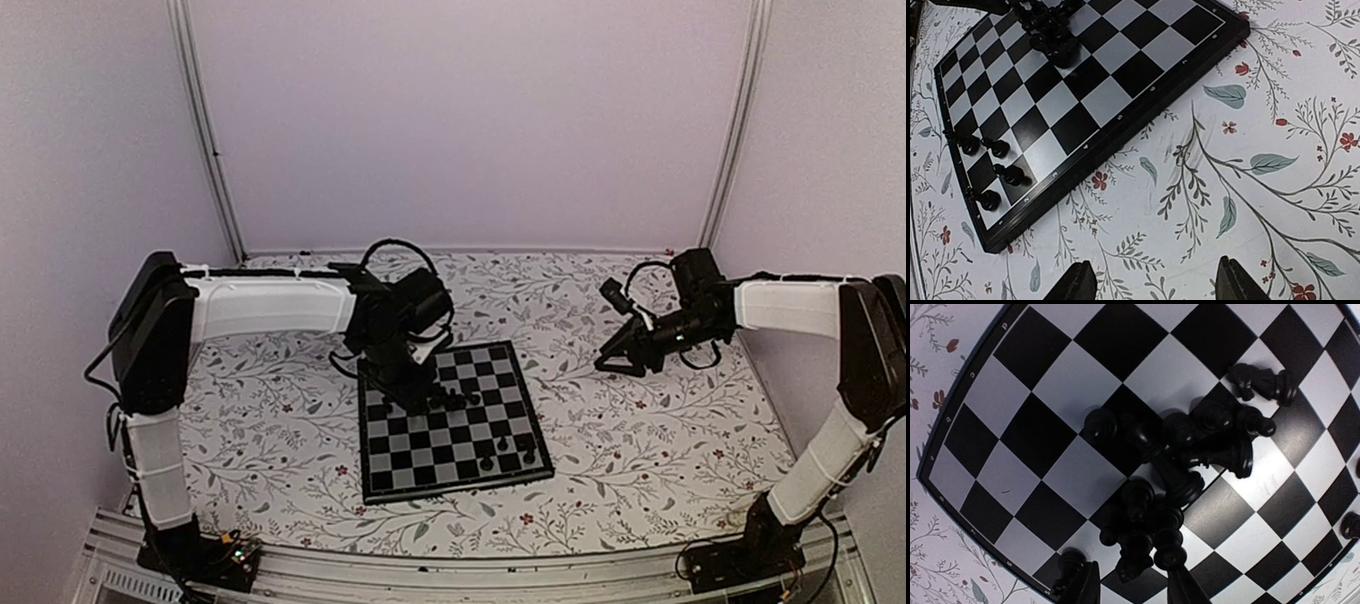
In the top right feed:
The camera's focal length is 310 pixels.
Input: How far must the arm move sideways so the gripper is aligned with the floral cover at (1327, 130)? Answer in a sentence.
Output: Relative to the jaws, the side-to-side position of the floral cover at (1327, 130) is 4.8 inches right.
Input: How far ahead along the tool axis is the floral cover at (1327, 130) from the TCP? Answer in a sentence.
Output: Only counting the approach direction, the floral cover at (1327, 130) is forward of the fingertip plane by 4.1 inches.
